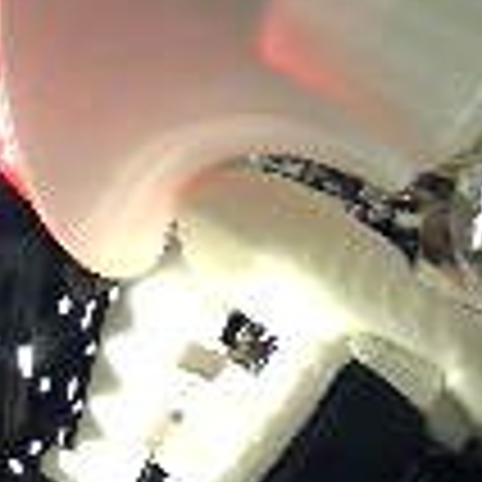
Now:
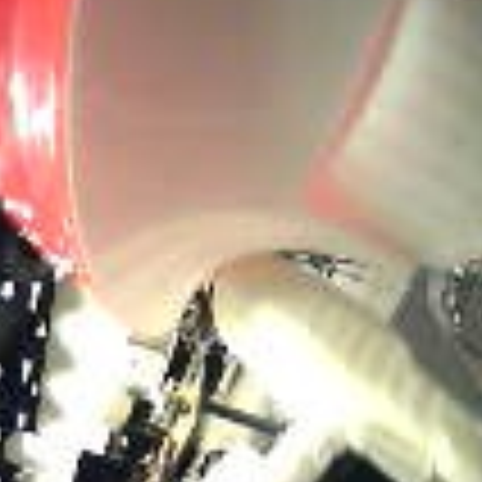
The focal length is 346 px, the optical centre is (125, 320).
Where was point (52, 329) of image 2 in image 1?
[100, 349]
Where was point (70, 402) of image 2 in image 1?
[110, 422]
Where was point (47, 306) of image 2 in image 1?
[98, 326]
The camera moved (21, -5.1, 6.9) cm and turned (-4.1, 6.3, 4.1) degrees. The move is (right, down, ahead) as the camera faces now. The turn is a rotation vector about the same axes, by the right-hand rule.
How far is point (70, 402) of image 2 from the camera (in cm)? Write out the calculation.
In image 1: (110, 422)
Lens distortion: small
With the camera's turn undone = (110, 422) rotated by (4.1, -6.3, -4.1) degrees = (79, 399)
Parallax in x = 79 - 70 = 9 px, too small to triangulate
Depth by eye ≈ 651.1 cm
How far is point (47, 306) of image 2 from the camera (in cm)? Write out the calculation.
In image 1: (98, 326)
Lens distortion: small
With the camera's turn undone = (98, 326) rotated by (4.1, -6.3, -4.1) degrees = (59, 304)
Parallax in x = 59 - 47 = 12 px
Pixels from centre = 59 - 125 = -66 px
Depth = (focal length · move right - pixels from centre · move ahead) / parallax = (346 · 21 - (-66) · 6.9) / 12 = (7266 - (-455.4)) / 12 = 7721.4 / 12 = 643.4 cm
